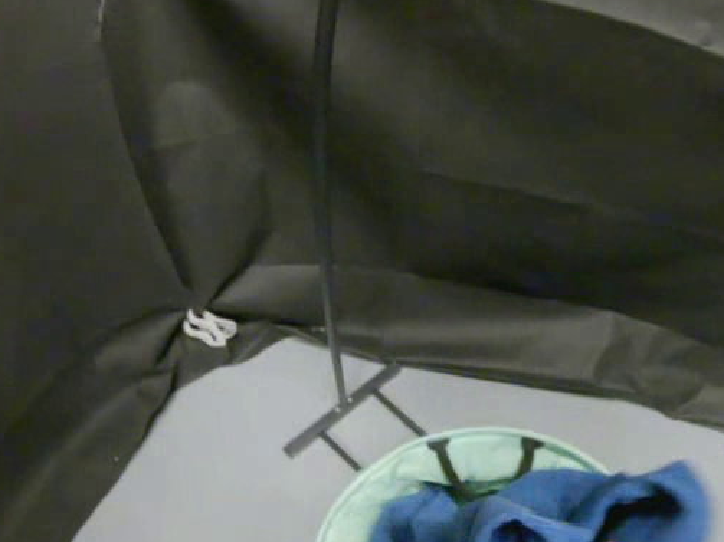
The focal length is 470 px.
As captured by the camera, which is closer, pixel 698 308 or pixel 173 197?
pixel 698 308

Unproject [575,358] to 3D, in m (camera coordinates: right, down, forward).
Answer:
(0.396, 0.180, 0.777)

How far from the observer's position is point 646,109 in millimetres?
441

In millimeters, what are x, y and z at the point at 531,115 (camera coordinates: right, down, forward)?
(193, -227, 516)

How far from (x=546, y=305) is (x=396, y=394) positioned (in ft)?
1.194

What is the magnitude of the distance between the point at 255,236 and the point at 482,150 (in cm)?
45.9

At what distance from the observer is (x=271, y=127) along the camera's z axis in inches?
26.33

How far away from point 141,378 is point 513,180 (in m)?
0.856

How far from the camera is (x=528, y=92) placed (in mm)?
494

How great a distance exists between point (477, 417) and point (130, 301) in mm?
725

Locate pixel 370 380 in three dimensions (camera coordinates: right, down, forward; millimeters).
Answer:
(14, 260, 949)

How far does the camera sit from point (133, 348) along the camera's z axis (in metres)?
0.868

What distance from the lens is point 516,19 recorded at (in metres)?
0.429

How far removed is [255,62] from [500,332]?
694 mm

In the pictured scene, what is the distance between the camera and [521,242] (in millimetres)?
677

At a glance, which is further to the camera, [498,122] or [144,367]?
[144,367]

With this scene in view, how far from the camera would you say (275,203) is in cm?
79.1

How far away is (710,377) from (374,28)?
862 millimetres

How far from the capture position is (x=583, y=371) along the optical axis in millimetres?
771

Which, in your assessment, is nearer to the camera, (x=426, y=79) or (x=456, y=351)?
(x=426, y=79)

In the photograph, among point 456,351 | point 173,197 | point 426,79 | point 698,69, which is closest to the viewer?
point 698,69

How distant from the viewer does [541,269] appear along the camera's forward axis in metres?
0.704

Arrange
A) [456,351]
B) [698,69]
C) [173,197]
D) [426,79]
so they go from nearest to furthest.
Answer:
[698,69] < [426,79] < [173,197] < [456,351]
